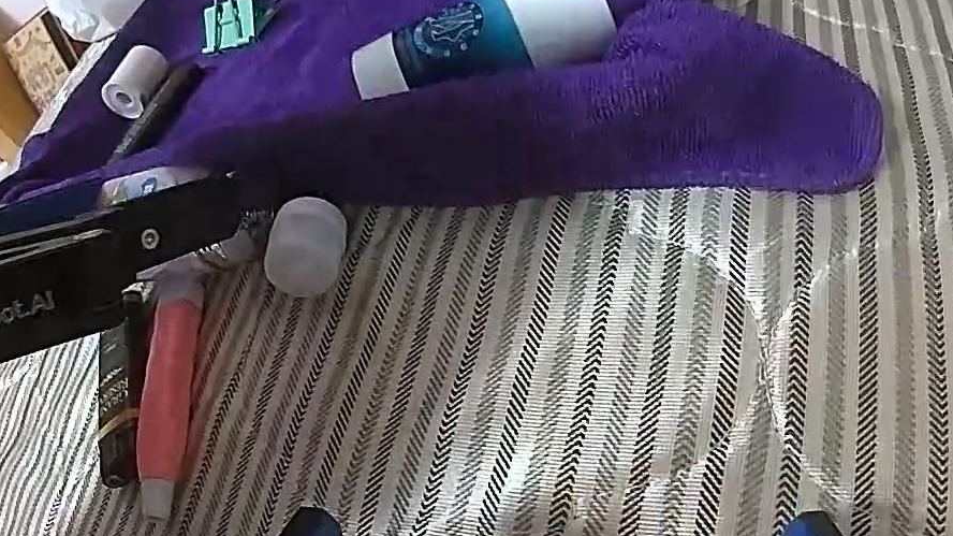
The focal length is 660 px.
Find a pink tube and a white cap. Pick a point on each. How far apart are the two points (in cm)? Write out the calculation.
Pink tube: at (163, 415), depth ≈ 17.6 cm
White cap: at (307, 240), depth ≈ 17.3 cm
Difference across the image ≈ 7.2 cm
Depth difference = 17.6 - 17.3 = 0.3 cm
Total distance = sqrt(difference across the image^2 + depth difference^2) = sqrt(7.2^2 + 0.3^2) = 7.2 cm
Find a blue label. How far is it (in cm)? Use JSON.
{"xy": [473, 35], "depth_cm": 16.7}
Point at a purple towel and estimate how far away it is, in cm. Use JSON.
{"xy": [694, 95], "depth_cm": 13.9}
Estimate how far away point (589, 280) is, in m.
0.16
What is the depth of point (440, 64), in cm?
16.9
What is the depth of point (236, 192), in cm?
16.8
